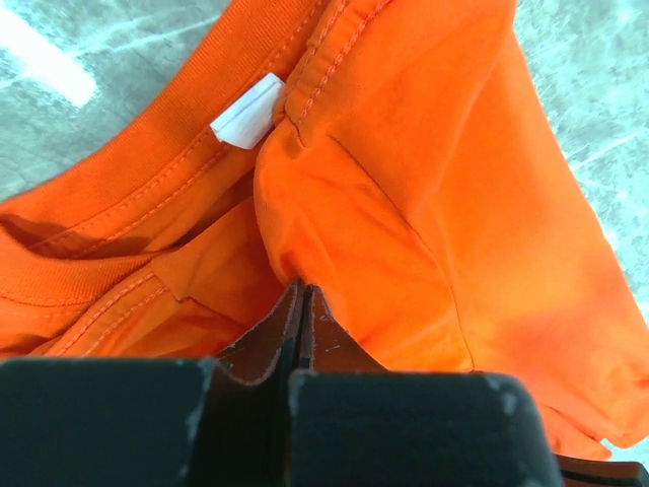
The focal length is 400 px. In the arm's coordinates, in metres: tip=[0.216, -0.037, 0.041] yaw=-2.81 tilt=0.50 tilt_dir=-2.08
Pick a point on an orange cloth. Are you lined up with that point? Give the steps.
Orange cloth: at (409, 185)
Going straight down, the gripper lands at: (298, 277)
Offset right in the image ≈ 0.047 m
Offset up in the image ≈ 0.031 m
Image right, in the arm's axes = (cos(yaw), sin(yaw)) = (cos(-2.81), sin(-2.81)) = (-0.946, -0.326)
Image up, in the arm's axes = (-sin(yaw), cos(yaw)) = (0.326, -0.946)
Move = offset right · image right + offset up · image up = 0.047 · (-0.946, -0.326) + 0.031 · (0.326, -0.946) = (-0.034, -0.045) m
New position = tip + move = (0.216, -0.037) + (-0.034, -0.045) = (0.182, -0.082) m
Distance to move = √((-0.034)² + (-0.045)²) = 0.056 m
Lined up (within 0.02 m)? 0.056 ≥ 0.02, so no
